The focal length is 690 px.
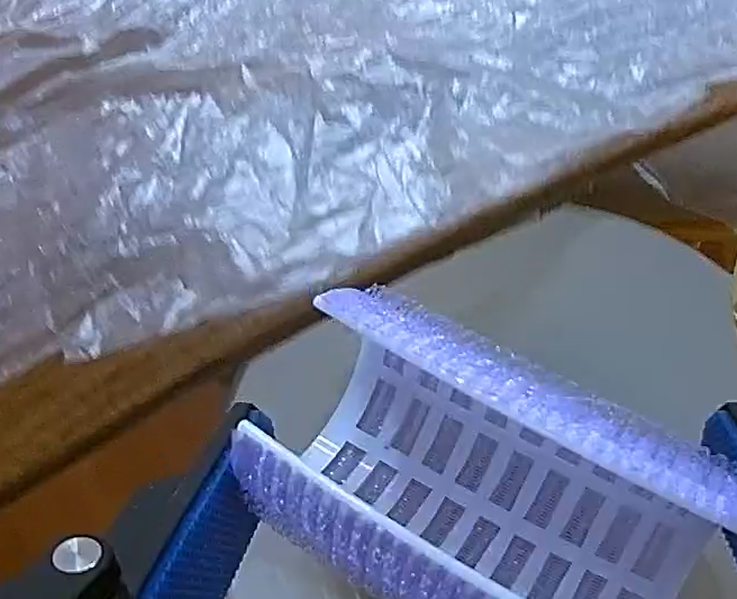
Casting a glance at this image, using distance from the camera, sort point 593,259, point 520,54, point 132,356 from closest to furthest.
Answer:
point 132,356 → point 520,54 → point 593,259

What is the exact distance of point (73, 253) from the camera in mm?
154

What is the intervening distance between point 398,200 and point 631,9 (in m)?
0.098

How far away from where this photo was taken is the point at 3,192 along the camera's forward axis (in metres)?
0.165

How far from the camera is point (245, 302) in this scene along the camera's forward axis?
0.143 metres

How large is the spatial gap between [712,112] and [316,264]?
0.109 m

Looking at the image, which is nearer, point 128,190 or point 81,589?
point 81,589

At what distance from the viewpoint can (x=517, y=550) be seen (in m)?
0.078

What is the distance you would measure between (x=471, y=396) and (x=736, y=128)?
0.430 ft

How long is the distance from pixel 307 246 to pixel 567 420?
0.082 metres

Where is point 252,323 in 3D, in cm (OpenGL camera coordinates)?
(-2.4, -0.5, -14.1)

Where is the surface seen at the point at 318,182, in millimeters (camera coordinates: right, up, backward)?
(-12, 27, -157)

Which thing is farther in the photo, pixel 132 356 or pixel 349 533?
pixel 132 356

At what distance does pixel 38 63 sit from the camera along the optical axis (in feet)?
0.624

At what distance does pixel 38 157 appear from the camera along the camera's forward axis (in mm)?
170

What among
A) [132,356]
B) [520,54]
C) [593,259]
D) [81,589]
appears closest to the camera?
[81,589]

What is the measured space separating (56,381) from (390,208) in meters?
0.084

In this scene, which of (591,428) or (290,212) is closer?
(591,428)

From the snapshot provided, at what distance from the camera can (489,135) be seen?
0.522 ft

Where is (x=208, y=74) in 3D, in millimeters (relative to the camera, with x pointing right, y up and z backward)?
(-45, 60, -178)

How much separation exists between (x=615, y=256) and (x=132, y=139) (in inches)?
9.34

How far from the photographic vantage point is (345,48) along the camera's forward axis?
0.585 feet

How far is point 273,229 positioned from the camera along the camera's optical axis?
0.499 ft
